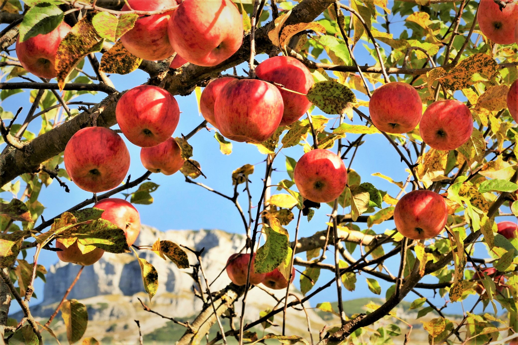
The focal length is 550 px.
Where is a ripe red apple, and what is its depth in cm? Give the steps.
Pixel: (290, 81)
Endpoints: (276, 56), (302, 115)
Apparent span = sqrt((302 - 276)**2 + (115 - 56)**2) = 64 px
Physical span ~ 7.5 cm
Distance = focal length * physical span / apparent span = 550 * 7.5 / 64 = 64.5 cm
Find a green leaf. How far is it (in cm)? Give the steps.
Pixel: (272, 248)
Endpoints: (263, 272), (279, 224)
Apparent span = sqrt((279 - 263)**2 + (272 - 224)**2) = 51 px
Physical span ~ 6.6 cm
Distance = focal length * physical span / apparent span = 550 * 6.6 / 51 = 71.2 cm
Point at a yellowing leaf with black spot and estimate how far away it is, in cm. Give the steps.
Pixel: (76, 47)
Endpoints: (57, 82), (92, 14)
Apparent span = sqrt((92 - 57)**2 + (82 - 14)**2) = 76 px
Physical span ~ 7.6 cm
Distance = focal length * physical span / apparent span = 550 * 7.6 / 76 = 55.0 cm
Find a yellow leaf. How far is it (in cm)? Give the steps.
Pixel: (297, 30)
Endpoints: (278, 38), (321, 25)
Apparent span = sqrt((321 - 278)**2 + (38 - 25)**2) = 45 px
Physical span ~ 4.9 cm
Distance = focal length * physical span / apparent span = 550 * 4.9 / 45 = 59.9 cm
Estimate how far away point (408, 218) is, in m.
0.805
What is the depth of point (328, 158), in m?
0.772
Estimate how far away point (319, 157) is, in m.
0.773
